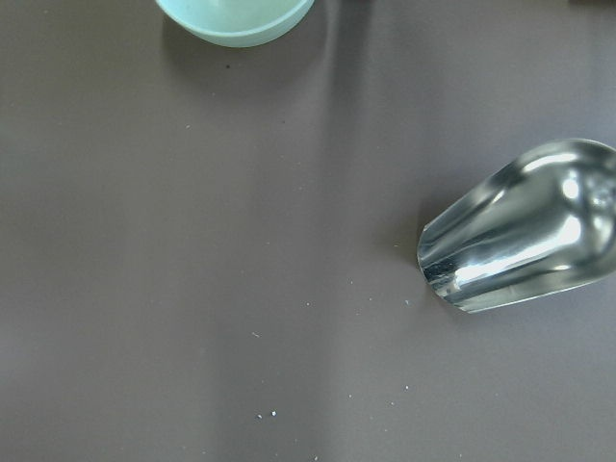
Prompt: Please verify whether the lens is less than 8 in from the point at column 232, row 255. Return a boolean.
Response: False

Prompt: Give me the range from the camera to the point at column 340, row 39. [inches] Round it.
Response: 14 in.

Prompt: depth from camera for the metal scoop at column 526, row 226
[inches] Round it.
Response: 12 in.

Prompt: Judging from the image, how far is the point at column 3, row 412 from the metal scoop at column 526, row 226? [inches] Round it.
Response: 17 in.

